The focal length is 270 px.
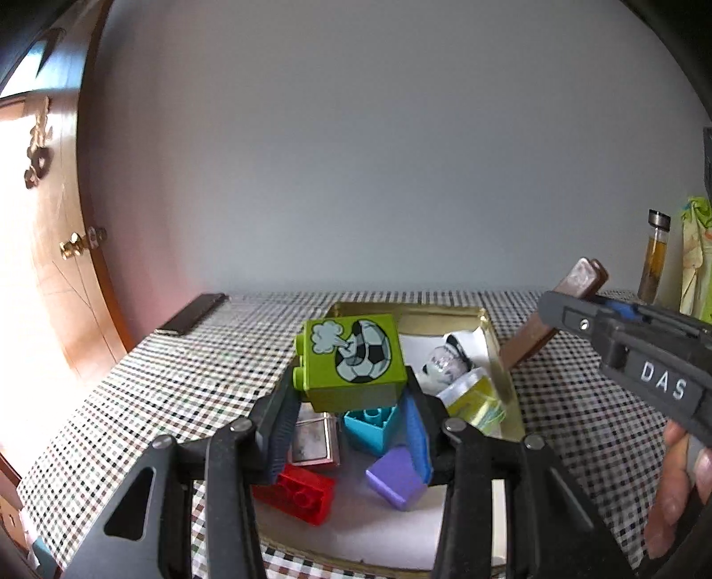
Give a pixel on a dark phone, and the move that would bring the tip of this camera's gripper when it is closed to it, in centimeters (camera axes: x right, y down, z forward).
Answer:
(194, 314), offset (-28.9, -1.6, 32.4)

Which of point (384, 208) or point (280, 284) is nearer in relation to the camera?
point (384, 208)

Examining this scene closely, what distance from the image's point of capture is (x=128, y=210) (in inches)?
20.79

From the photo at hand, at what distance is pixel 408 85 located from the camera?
1.102ft

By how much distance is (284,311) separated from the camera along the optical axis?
45.3 cm

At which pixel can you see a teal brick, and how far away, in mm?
(372, 423), 185 mm

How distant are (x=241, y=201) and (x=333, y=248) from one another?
0.208 meters

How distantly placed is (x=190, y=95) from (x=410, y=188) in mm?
516

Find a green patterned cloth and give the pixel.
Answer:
[697,263]

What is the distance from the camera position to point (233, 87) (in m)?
0.371

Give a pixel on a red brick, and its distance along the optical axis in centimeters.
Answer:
[296,492], 14.2 centimeters

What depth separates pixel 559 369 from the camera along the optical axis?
251mm

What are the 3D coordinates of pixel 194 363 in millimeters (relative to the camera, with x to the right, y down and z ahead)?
(-214, 82, 329)

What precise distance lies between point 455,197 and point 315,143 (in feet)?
0.841

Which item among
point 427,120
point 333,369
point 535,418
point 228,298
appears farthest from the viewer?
point 228,298

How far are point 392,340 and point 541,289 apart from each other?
1.637 ft

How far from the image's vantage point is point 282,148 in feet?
1.388

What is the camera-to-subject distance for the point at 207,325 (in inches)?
16.85

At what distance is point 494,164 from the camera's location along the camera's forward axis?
14.50 inches

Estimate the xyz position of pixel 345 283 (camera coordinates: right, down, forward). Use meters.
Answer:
(-0.005, -0.041, 0.516)

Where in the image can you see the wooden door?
(49,276)

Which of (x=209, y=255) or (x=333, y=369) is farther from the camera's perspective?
(x=209, y=255)

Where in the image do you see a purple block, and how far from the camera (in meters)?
[396,477], 0.155 meters
